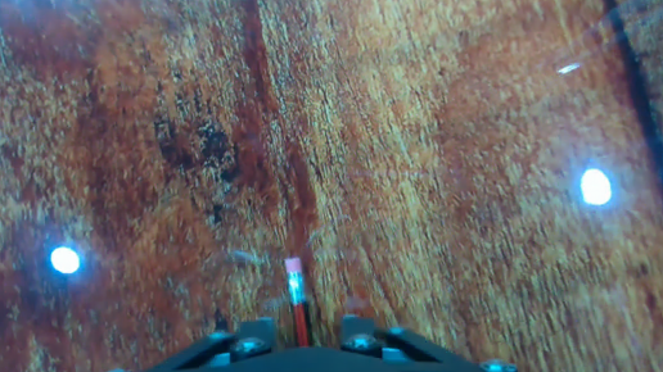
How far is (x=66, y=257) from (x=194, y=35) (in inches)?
4.73

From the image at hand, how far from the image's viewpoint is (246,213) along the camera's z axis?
26.6 cm

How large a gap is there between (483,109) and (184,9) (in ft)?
0.482

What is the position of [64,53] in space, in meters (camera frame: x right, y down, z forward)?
(-0.127, -0.063, 0.273)

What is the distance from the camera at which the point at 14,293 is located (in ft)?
0.891

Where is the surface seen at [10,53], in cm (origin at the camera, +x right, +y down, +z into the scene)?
(-15.4, -6.4, 27.4)

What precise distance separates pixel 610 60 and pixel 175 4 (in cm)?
20.2

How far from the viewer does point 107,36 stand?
10.71 inches

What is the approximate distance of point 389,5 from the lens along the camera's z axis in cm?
26.6

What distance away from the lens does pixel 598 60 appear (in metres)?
0.264

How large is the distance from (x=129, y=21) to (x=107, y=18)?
0.011 metres

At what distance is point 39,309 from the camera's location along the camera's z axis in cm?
27.1

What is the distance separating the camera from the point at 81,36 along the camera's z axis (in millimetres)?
272

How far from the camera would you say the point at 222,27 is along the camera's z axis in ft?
0.884

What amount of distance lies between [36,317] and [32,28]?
137mm

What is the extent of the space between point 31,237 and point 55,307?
34mm

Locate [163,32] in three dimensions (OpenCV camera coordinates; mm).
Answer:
(-79, -73, 271)

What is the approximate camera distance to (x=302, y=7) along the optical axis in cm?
26.7
